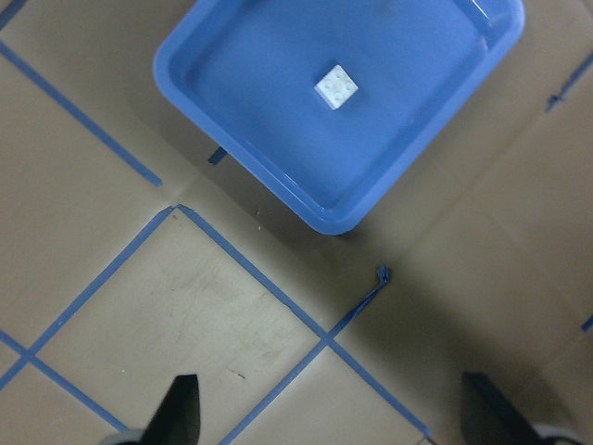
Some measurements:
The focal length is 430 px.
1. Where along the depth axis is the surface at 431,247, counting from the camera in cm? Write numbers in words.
fifty-two centimetres
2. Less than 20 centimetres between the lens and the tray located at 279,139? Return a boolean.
false
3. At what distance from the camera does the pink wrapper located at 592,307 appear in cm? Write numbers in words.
not visible
